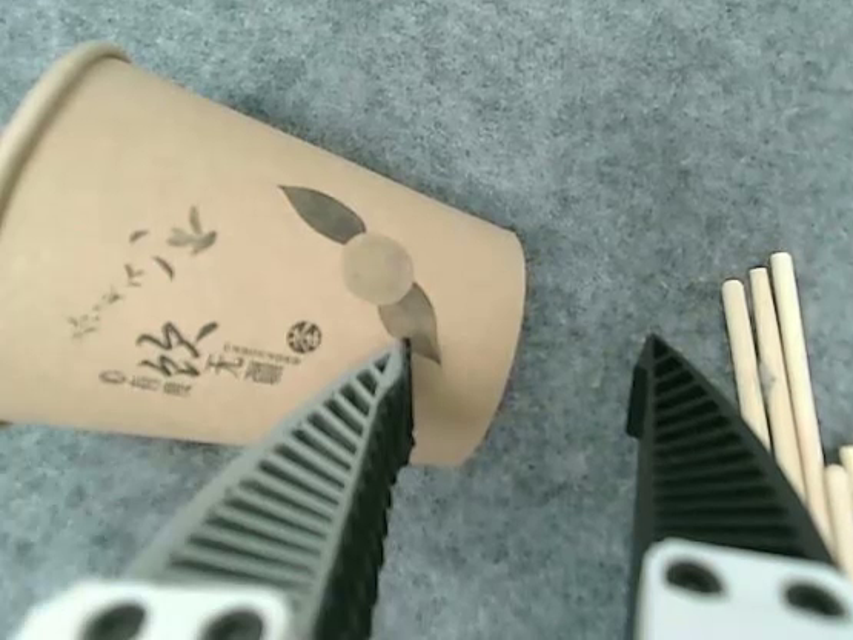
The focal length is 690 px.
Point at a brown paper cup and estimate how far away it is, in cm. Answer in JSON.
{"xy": [200, 263], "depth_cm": 12.0}
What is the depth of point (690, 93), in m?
0.214
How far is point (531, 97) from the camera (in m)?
0.206
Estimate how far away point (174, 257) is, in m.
0.118
